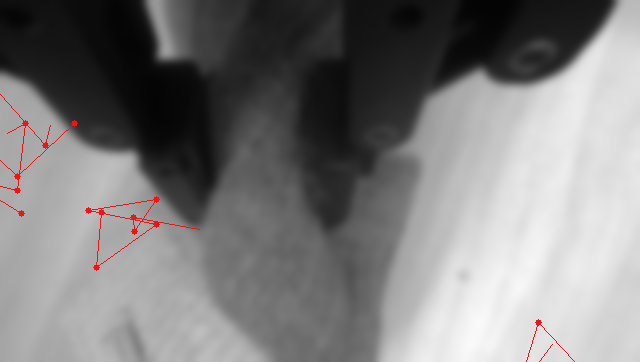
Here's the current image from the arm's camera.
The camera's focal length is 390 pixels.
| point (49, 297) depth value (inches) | 6.6 |
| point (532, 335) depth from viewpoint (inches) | 6.4 |
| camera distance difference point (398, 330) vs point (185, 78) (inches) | 3.3 |
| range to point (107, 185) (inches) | 6.5 |
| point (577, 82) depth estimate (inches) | 6.2 |
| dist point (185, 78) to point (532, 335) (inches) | 6.4 |
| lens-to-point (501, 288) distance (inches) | 6.3 |
